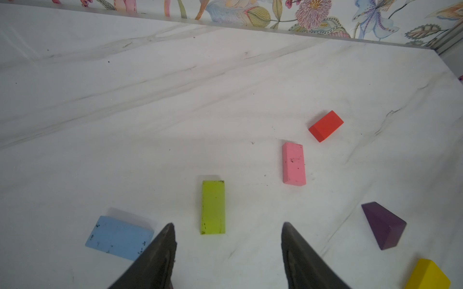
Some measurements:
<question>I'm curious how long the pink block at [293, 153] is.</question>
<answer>Roughly 2.4 in.</answer>
